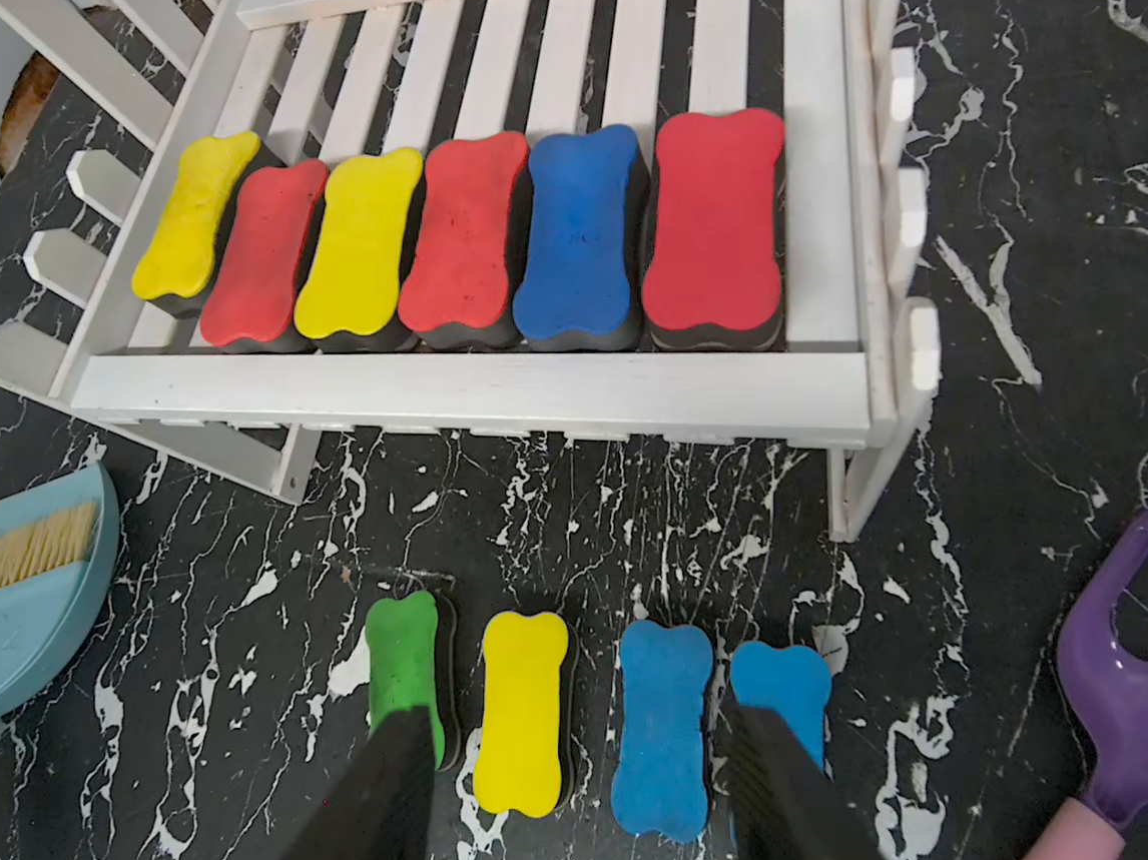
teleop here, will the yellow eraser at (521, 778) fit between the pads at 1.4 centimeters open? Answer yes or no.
no
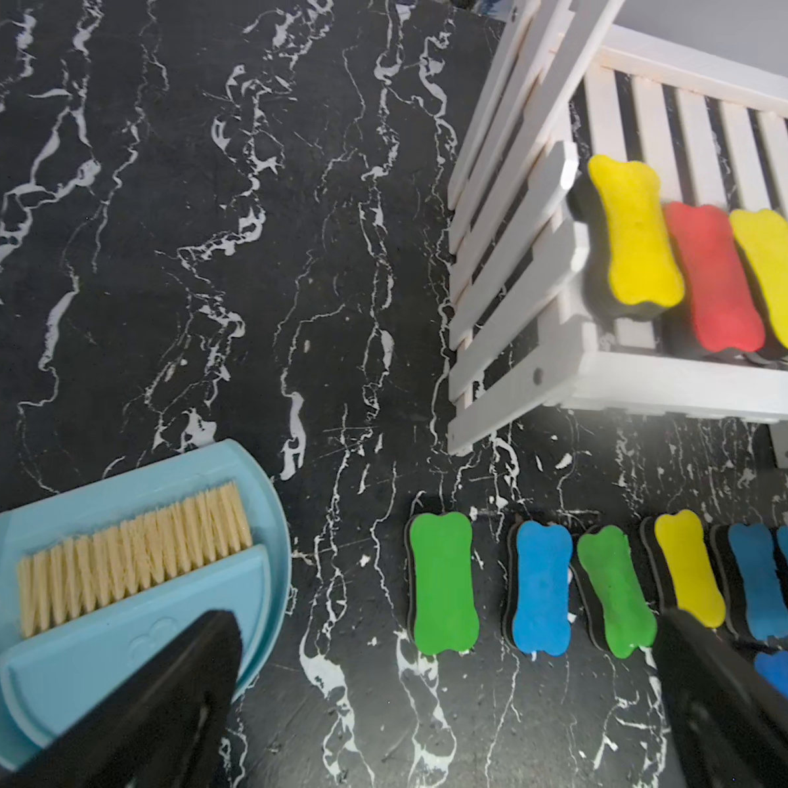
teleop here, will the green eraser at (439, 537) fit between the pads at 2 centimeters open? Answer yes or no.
no
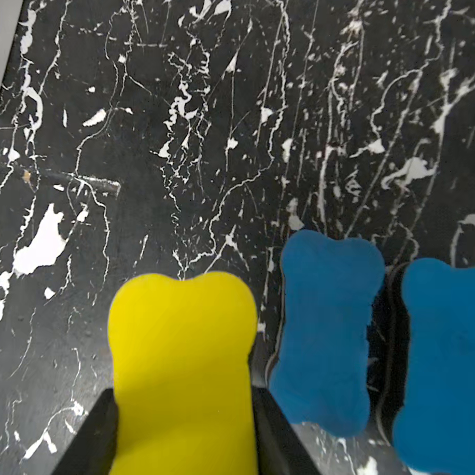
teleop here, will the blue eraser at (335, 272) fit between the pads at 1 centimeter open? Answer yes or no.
no
